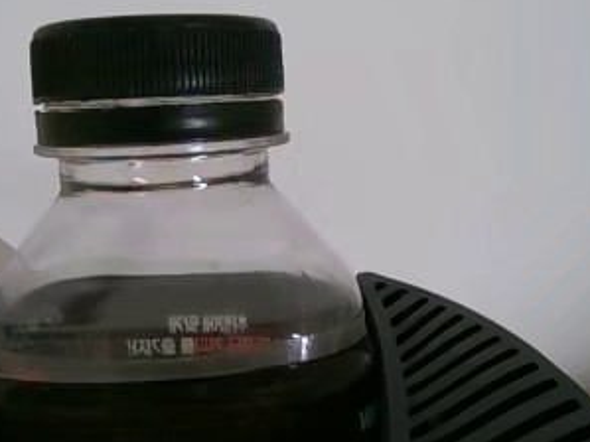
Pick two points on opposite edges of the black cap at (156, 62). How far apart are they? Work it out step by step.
True size: about 1.6 cm
Endpoints: (154, 17), (160, 143)
Size in pixels = sqrt((160 - 154)^2 + (143 - 17)^2) = 126 px
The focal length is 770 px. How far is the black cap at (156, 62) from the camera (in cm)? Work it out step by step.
Distance from the camera = focal length * true size / size in pixels = 770 * 1.6 / 126 = 9.8 cm
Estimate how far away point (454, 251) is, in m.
1.049
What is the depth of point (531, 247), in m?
1.063
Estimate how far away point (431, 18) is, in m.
0.643
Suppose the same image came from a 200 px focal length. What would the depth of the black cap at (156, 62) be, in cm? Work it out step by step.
Distance from the camera = focal length * true size / size in pixels = 200 * 1.6 / 126 = 2.5 cm
